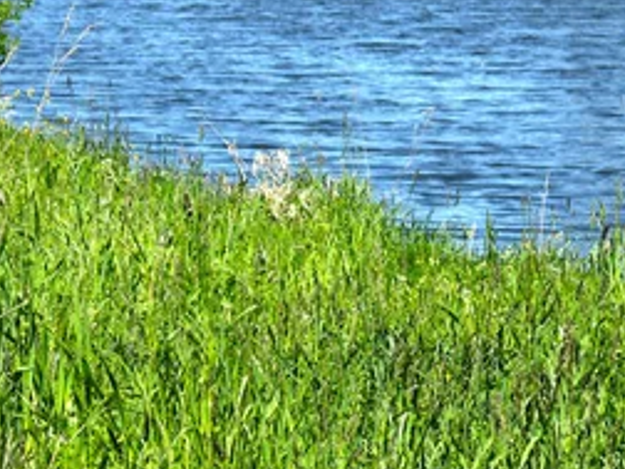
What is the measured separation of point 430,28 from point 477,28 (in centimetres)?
50

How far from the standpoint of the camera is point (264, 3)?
24.6 meters

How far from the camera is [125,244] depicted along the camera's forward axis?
22.1 feet

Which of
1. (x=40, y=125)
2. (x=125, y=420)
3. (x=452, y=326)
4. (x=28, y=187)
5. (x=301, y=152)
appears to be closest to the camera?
(x=125, y=420)

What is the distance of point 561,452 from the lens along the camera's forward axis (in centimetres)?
489

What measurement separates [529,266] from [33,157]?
2636 millimetres

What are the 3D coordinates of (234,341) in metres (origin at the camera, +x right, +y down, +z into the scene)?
(-0.21, 0.28, 5.69)

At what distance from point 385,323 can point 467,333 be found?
23cm

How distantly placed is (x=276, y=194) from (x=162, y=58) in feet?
35.1

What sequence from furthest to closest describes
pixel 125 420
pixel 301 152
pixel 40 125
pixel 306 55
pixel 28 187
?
pixel 306 55 → pixel 301 152 → pixel 40 125 → pixel 28 187 → pixel 125 420

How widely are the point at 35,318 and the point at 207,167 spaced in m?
7.80

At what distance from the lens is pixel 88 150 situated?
32.8ft

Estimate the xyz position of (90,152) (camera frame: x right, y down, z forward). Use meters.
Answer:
(-1.01, -0.37, 9.83)

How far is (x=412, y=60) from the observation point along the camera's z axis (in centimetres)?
1918

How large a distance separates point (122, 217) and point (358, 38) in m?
13.5

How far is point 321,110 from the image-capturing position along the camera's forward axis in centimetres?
1602

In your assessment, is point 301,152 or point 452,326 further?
point 301,152

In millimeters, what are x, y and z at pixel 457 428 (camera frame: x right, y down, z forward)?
(339, 451, 5021)

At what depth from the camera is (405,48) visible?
66.1 ft

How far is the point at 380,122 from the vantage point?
50.1 ft

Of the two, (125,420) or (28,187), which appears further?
(28,187)

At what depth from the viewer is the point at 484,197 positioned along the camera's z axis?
1251 cm
